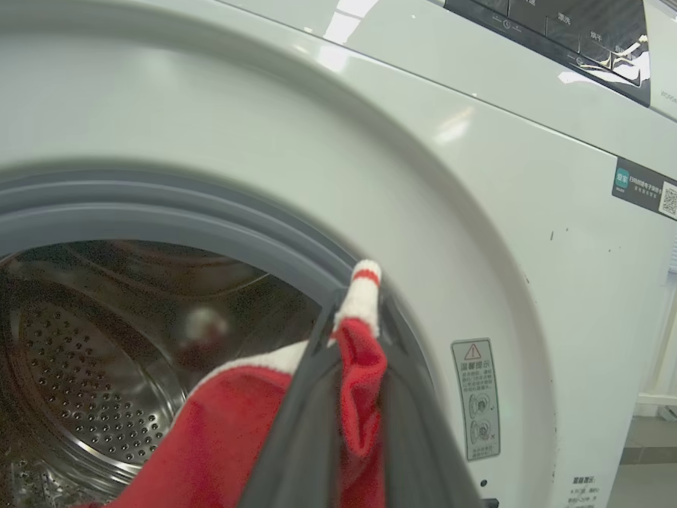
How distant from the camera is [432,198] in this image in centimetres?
17.1

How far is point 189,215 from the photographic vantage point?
0.151m

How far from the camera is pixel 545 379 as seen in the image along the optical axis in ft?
0.643

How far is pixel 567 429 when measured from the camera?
0.197 m

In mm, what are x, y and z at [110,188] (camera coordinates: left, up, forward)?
(90, 26, 148)

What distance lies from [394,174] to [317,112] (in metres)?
0.043

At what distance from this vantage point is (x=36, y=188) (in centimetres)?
14.1

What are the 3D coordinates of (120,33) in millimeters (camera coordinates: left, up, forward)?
(81, 81, 134)

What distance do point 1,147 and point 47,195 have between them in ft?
0.077

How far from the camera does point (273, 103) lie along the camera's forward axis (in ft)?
0.498

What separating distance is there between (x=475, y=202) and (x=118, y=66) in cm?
15.7

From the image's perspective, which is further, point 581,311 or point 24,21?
point 581,311

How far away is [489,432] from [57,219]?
0.228 m

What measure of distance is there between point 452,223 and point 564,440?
0.138 meters

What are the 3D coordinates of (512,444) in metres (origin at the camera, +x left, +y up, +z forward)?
(-0.098, -0.107, 0.207)

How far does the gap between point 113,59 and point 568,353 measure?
24.4 centimetres

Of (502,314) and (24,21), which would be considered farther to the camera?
(502,314)

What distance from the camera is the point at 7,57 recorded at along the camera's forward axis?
131 mm

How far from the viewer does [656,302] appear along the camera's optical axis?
201mm

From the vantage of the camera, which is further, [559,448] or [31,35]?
[559,448]

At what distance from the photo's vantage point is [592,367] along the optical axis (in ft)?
0.627
